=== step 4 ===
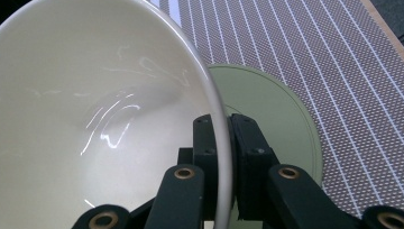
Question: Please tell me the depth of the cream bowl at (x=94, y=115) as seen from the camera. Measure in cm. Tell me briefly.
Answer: Close to 17 cm.

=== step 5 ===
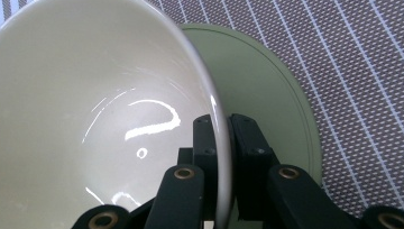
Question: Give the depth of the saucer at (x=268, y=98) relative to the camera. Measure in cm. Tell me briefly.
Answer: Close to 13 cm.

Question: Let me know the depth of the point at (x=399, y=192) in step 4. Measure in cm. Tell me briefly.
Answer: That's 13 cm.

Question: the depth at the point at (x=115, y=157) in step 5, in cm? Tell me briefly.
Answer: Roughly 16 cm.

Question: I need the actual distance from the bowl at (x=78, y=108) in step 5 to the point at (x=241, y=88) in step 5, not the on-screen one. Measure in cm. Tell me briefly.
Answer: That's roughly 11 cm.

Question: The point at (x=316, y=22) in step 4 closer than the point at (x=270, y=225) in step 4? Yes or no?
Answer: no

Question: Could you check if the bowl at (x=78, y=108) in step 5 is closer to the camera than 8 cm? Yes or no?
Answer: no

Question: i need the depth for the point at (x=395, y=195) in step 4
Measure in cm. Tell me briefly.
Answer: Looks like 13 cm.

